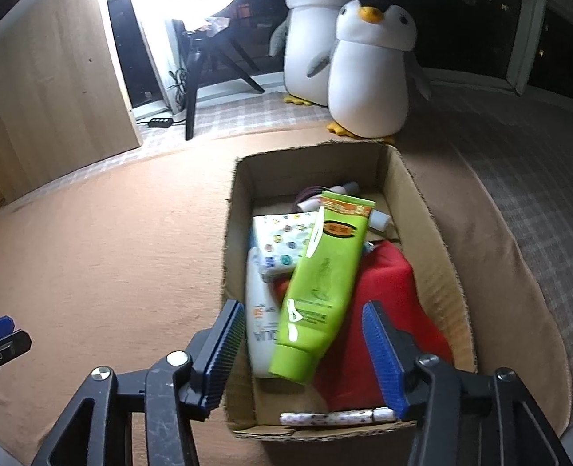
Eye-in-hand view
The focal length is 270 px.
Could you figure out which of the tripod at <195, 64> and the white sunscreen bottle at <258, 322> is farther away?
The tripod.

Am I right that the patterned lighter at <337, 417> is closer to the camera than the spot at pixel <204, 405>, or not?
No.

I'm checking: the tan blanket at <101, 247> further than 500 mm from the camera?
No.

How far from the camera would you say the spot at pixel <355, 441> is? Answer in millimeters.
167 mm.

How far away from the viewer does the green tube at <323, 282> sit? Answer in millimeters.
186 mm.

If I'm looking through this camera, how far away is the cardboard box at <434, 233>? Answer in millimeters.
205 mm.

